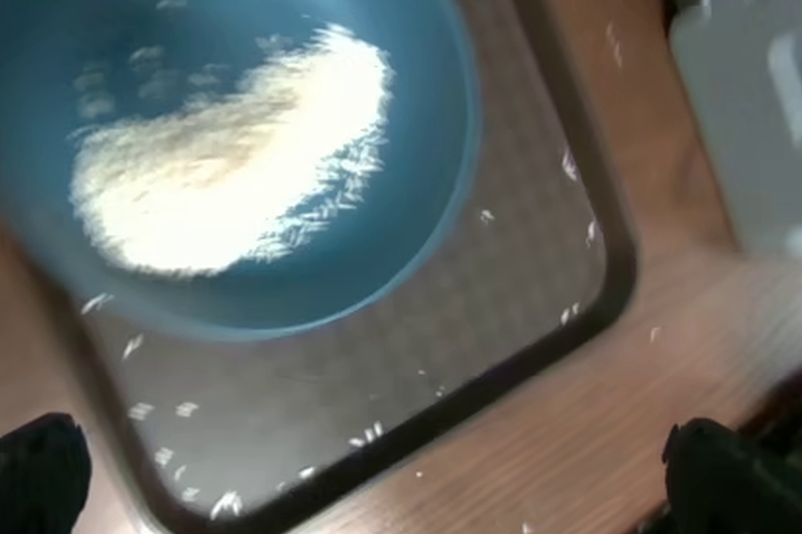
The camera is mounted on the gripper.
Q: After spinning the image a half circle, would the rice lie left or right of centre?
A: right
Q: If the rice gets towed away from the middle of the image, which side goes last, right or left?
A: right
